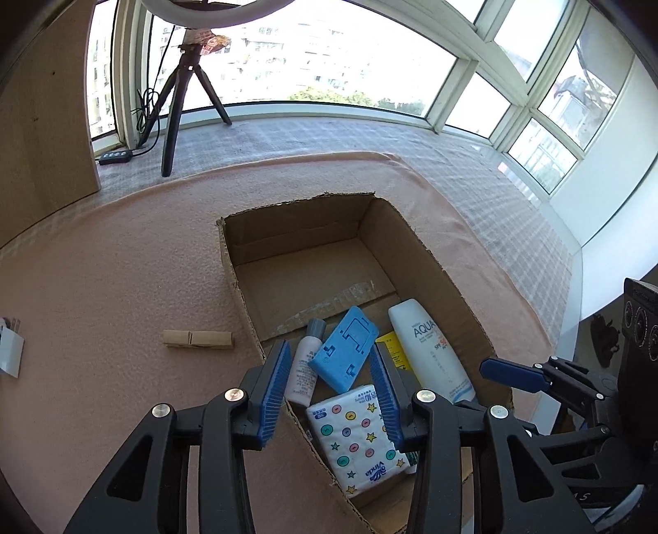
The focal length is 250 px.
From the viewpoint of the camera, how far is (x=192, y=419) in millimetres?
66

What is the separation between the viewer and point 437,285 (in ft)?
0.739

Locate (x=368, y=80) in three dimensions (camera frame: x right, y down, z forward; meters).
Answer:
(0.096, -0.530, 0.511)

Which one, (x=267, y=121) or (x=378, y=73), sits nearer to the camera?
(x=267, y=121)

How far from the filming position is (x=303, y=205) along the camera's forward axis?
0.216m

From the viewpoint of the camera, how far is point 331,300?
0.236 metres

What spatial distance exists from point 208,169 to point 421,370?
358 mm

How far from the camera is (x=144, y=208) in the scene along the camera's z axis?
0.236 metres

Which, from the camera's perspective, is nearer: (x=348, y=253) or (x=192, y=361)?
(x=192, y=361)

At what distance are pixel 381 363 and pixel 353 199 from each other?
181 millimetres

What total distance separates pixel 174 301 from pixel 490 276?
42.1 cm

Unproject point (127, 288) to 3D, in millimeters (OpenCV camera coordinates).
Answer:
(-194, 6, 185)

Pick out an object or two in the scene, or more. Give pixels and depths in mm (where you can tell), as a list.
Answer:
- window (329, 53)
- black tripod (181, 94): 226 mm
- wooden clothes peg (198, 340): 175 mm

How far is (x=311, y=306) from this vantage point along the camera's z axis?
0.744 ft

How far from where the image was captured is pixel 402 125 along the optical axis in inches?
25.45

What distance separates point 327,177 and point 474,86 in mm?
915

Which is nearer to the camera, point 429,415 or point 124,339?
point 429,415

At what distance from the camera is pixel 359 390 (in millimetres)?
168
